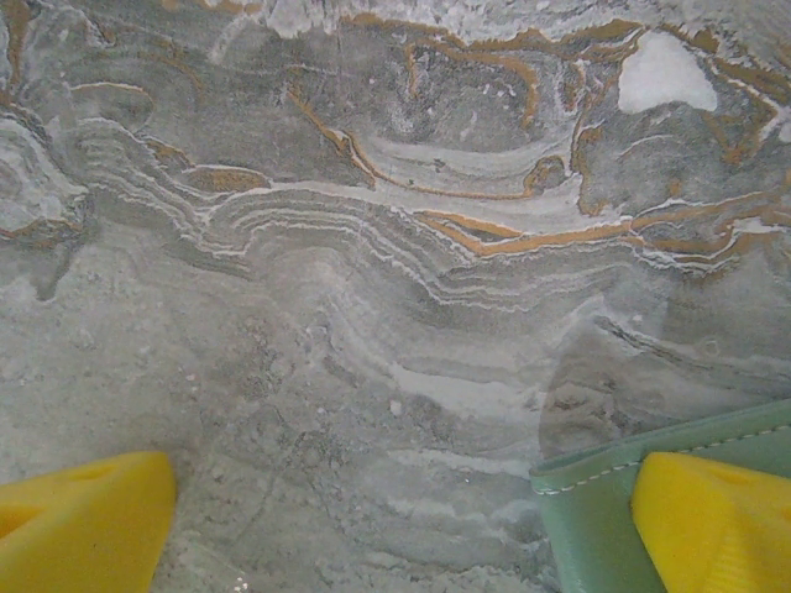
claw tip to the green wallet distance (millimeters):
34
